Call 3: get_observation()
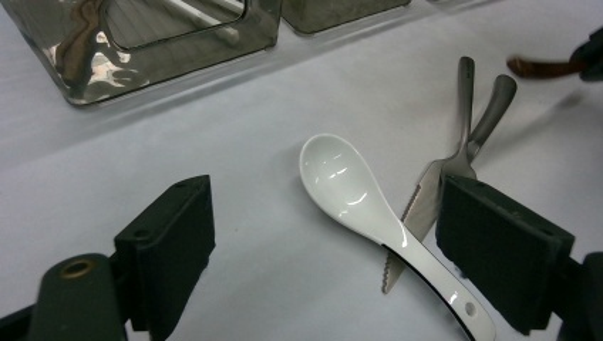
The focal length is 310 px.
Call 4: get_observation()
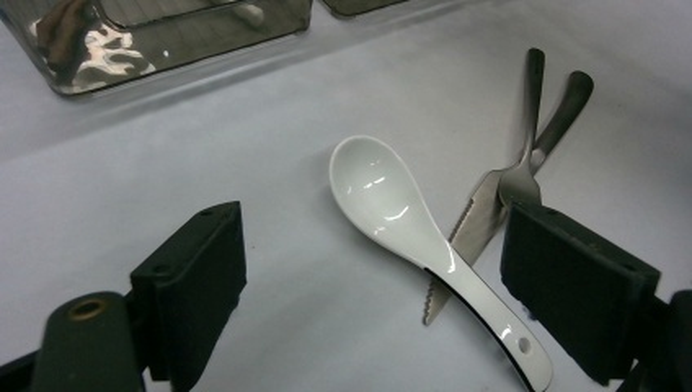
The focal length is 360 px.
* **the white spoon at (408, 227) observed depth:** 16.8 centimetres
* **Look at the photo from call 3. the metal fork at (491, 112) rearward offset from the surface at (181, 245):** 16.7 centimetres
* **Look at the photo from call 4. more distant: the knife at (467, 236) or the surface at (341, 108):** the surface at (341, 108)
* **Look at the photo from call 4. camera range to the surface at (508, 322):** 14.8 centimetres
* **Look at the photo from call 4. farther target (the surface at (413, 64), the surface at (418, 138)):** the surface at (413, 64)
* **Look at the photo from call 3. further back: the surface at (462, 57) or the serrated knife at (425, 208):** the surface at (462, 57)
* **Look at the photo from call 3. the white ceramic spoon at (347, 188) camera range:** 17.9 centimetres
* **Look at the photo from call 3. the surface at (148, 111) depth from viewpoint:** 19.1 centimetres
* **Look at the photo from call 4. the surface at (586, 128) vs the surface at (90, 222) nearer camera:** the surface at (90, 222)
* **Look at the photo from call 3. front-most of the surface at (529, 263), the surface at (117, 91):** the surface at (529, 263)
